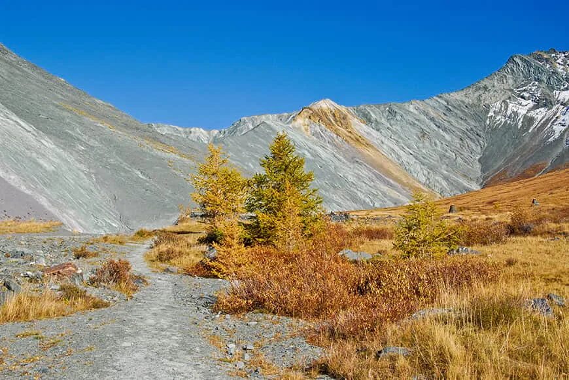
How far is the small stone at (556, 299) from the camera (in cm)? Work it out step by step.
Opposite edges: (547, 295), (565, 304)
True size ≈ 44.1 cm
Size in the image = √((565 - 547)² + (304 - 295)²) = 20 px
Focal length ≈ 400 px
Distance = focal length × true size / size in the image = 400 × 44.1 / 20 = 882.0 cm
